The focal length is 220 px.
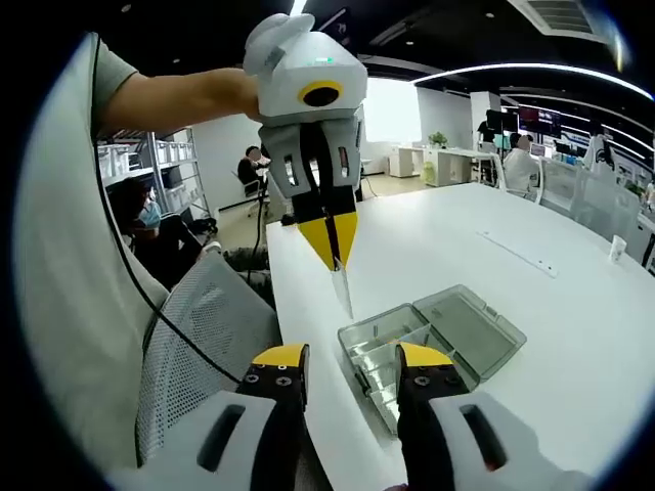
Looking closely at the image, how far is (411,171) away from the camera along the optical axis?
4512 millimetres

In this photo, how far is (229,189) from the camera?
3986 mm

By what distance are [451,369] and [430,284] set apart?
348mm

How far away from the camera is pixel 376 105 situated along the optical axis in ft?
13.19

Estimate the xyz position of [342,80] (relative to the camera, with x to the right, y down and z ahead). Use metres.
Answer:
(-0.001, -0.101, 0.100)

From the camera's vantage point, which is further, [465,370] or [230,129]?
[230,129]

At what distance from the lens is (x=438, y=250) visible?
503 millimetres

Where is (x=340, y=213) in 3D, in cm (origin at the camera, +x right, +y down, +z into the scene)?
(-0.3, -2.8, 17.1)

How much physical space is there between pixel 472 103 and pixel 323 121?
20.821 feet

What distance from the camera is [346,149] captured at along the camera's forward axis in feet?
0.54

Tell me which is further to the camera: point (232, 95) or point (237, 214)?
point (237, 214)

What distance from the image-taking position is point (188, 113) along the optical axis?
6.29 inches

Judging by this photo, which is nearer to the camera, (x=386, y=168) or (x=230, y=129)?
(x=230, y=129)

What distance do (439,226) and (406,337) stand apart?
0.47m

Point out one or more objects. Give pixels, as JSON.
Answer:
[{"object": "bright window", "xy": [390, 110]}]

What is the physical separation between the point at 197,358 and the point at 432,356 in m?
0.24

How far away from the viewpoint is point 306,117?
0.14m

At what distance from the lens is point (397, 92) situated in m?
3.96
